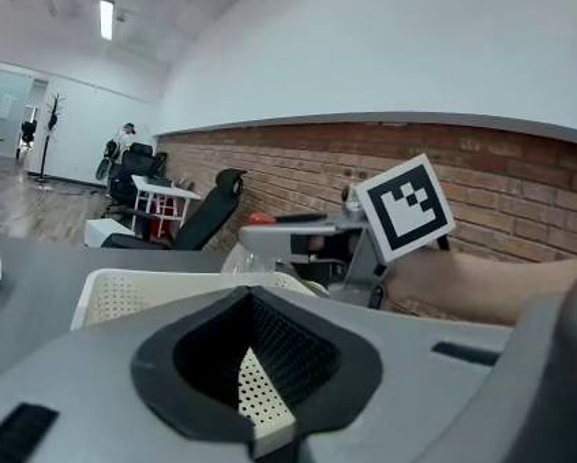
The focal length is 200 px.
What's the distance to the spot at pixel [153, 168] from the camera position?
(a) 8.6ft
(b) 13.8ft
(a)
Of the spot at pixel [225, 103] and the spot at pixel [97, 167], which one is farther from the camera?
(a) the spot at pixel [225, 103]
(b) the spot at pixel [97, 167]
(b)
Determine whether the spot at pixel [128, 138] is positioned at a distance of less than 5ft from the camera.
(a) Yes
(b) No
(b)
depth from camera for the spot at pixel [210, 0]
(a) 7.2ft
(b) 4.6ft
(b)
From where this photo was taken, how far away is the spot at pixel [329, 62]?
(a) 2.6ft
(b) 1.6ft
(a)
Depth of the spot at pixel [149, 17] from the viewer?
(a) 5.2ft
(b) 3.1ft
(a)
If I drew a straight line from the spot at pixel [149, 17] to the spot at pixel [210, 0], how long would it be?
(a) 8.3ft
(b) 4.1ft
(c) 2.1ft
(b)
